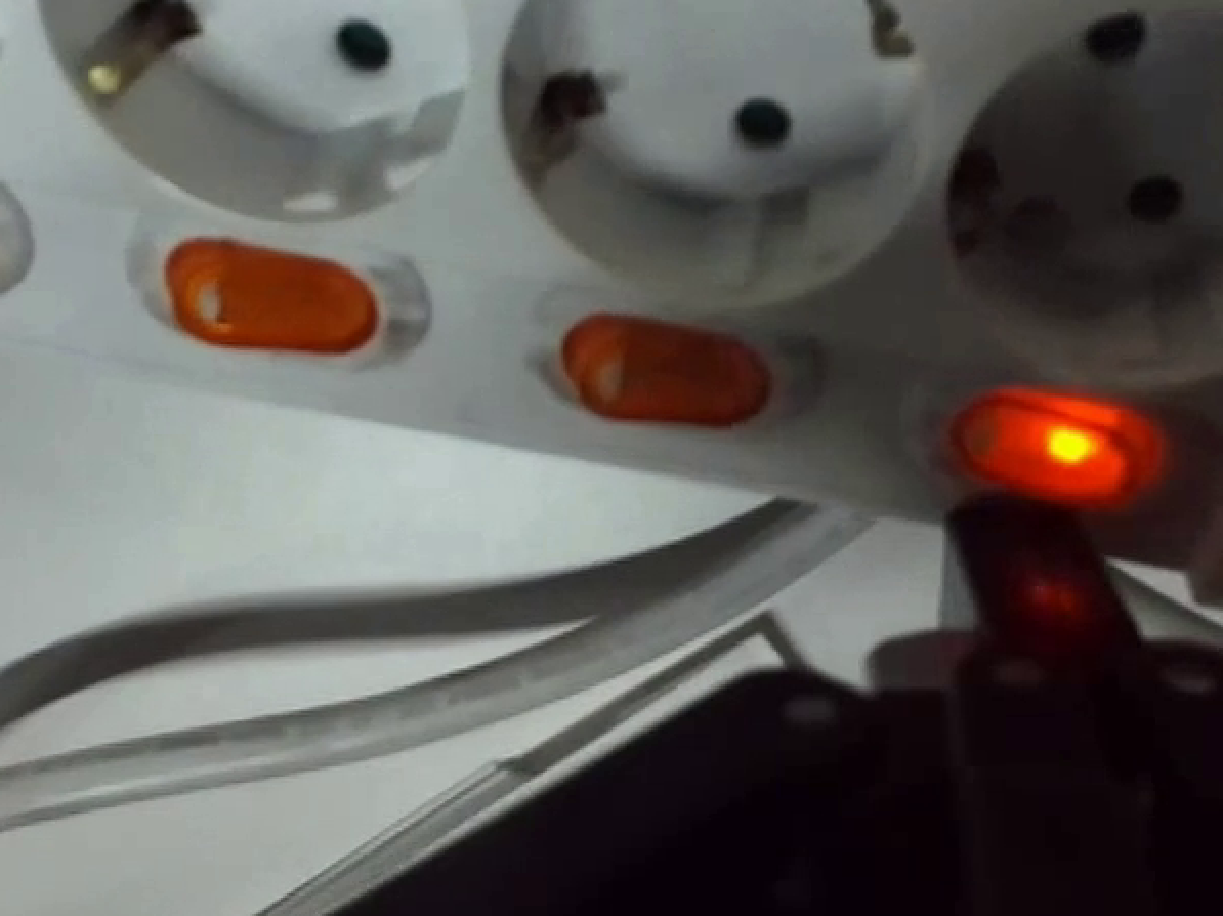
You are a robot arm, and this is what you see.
[request] What is the length of the orange oval switch near (257, 298) at its widest or tallest, whichever is longer in millimetres?
[reply] about 22 mm
[request] What's the distance from my viewpoint to the orange oval switch near (257, 298) in millimetres?
[reply] about 152 mm
